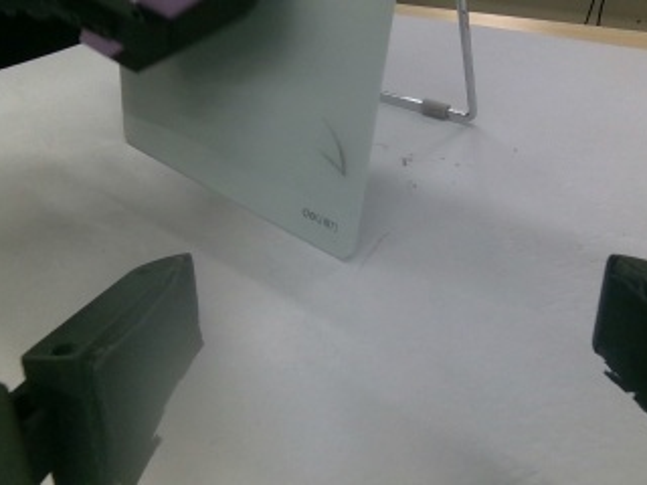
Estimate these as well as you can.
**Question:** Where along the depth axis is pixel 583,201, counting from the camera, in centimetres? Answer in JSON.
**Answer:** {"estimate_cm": 21}

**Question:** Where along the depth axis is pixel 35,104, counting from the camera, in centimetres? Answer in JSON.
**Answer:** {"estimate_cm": 40}

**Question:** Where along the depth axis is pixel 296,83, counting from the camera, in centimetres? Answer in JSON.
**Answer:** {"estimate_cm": 19}

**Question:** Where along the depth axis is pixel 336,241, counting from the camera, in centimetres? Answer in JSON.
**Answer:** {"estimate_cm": 20}

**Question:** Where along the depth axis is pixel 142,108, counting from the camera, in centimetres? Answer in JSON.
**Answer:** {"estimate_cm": 29}

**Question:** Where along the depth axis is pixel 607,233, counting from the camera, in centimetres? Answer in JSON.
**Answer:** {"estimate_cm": 19}

